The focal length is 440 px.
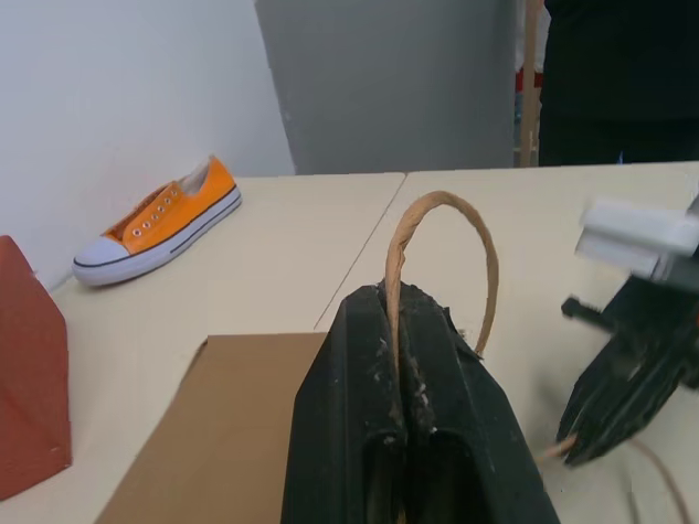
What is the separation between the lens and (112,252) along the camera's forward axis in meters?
0.522

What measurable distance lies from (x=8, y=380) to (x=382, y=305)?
1.056 ft

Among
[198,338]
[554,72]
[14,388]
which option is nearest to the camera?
[14,388]

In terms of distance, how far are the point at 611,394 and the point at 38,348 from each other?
1.372 feet

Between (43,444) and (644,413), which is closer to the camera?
(644,413)

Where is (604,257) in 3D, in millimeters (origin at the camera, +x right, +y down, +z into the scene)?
(98, -2, 166)

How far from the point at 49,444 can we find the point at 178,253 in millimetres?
297

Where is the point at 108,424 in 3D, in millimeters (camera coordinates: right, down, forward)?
(-196, 133, 351)

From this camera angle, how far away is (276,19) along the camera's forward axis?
0.876 metres

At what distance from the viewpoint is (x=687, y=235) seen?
14.9 centimetres

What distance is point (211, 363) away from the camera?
382 mm

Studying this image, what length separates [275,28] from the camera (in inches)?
34.78

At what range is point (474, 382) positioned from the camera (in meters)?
0.064

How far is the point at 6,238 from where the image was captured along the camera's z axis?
41.7 cm

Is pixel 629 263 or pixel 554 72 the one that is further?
pixel 554 72

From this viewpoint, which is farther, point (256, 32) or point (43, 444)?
point (256, 32)

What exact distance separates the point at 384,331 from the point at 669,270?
0.140 metres

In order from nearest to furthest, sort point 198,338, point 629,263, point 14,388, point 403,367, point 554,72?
point 403,367 < point 629,263 < point 14,388 < point 198,338 < point 554,72

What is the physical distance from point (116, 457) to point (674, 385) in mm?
356

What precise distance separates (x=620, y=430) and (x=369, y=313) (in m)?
0.180

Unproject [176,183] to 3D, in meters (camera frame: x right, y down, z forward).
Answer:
(-0.242, -0.110, 0.607)

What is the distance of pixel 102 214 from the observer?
60.6 cm

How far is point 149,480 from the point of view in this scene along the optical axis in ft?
0.962
